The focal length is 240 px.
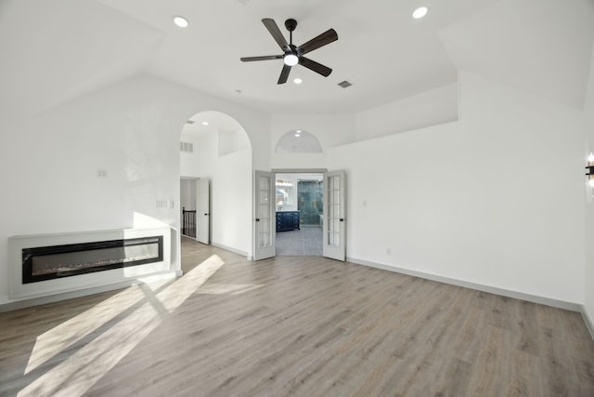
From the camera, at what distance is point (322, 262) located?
5344 mm

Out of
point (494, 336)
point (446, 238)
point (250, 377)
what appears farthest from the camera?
point (446, 238)

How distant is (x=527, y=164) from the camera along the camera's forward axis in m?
3.32

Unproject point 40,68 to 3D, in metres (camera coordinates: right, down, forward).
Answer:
(-2.90, -1.47, 2.67)

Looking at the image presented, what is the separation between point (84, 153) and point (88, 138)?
0.80ft

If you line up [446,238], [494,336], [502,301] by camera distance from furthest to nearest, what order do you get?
[446,238]
[502,301]
[494,336]

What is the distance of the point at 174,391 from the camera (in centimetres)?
172

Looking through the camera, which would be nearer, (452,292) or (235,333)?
(235,333)

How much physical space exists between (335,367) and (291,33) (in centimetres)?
370

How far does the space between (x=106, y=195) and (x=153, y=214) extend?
2.32 feet

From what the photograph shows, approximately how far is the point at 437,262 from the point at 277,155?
4.05m

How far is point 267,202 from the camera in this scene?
598 cm

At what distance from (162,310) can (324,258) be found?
3.58 metres

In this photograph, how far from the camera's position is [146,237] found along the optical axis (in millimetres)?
3908

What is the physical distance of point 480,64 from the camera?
340 cm

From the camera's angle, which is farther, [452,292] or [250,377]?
[452,292]

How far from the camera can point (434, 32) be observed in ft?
9.96

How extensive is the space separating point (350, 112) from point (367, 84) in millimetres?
1485

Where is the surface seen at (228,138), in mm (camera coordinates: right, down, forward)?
(-2069, -1802, 7172)

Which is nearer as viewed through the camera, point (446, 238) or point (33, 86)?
point (33, 86)

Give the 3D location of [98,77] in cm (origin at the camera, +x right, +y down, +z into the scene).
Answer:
(-269, -164, 321)

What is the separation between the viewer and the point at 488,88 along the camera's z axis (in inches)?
142

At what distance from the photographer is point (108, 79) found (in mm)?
3453
